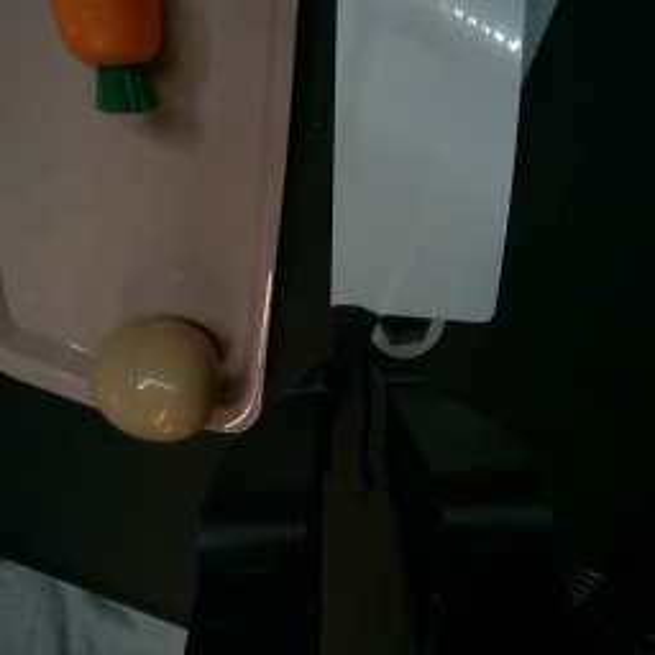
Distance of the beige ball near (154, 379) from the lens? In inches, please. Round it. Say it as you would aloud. Six inches.
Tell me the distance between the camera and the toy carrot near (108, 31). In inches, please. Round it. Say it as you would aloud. Five inches.
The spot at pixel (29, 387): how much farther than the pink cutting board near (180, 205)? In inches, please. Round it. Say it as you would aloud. Two inches.
